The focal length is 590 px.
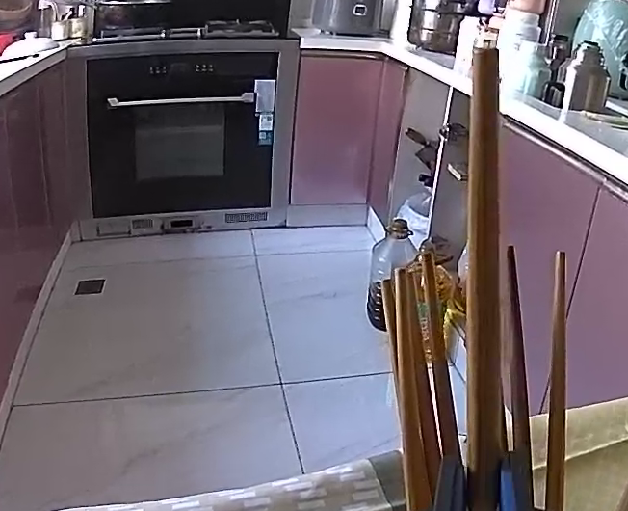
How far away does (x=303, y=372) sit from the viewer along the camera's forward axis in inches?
64.90

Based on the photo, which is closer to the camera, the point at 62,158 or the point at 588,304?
the point at 588,304

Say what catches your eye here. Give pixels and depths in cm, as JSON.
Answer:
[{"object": "light wooden chopstick", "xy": [484, 314], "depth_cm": 11.1}, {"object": "oven", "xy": [184, 140], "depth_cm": 228.0}, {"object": "tiled kitchen floor", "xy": [166, 342], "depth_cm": 176.2}]

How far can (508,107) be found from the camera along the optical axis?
125.2cm

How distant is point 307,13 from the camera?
2.529 metres

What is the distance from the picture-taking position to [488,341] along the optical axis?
112 mm

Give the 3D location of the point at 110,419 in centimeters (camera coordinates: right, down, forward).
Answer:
(-54.8, 39.9, 144.3)

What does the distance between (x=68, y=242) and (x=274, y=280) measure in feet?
2.982

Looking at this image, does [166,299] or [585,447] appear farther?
[166,299]

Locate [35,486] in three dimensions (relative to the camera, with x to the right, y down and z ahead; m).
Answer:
(-0.695, 0.502, 1.223)

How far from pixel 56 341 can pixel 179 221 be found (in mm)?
833

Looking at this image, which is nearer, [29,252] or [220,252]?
[29,252]

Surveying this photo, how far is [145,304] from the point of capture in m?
1.955

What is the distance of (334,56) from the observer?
87.61 inches

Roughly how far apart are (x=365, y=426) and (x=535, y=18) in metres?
1.266

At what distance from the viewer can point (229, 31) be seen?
2226 millimetres

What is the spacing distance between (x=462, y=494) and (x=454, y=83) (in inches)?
61.17

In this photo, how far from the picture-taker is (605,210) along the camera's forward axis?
92.4cm
